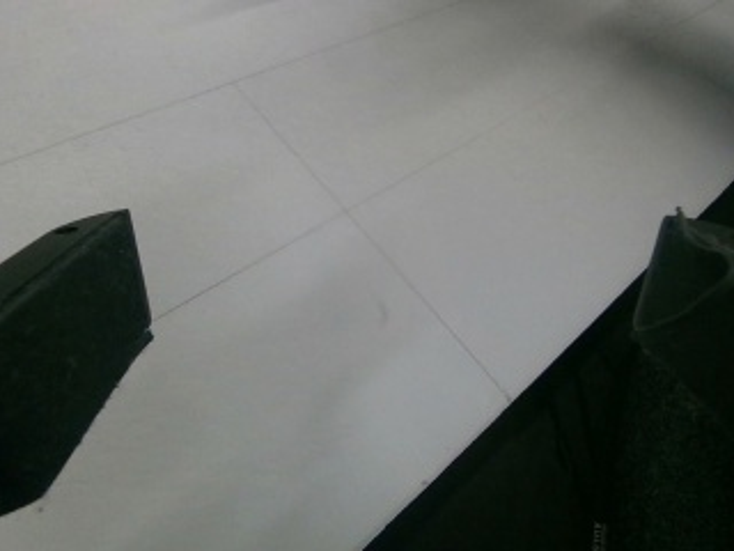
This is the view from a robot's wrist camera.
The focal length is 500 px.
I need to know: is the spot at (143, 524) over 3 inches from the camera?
yep
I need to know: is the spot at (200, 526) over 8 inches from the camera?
nope
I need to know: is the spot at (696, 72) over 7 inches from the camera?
yep
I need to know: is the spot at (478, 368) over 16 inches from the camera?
nope
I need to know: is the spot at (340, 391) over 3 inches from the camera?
yep
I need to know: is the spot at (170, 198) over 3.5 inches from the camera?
yep
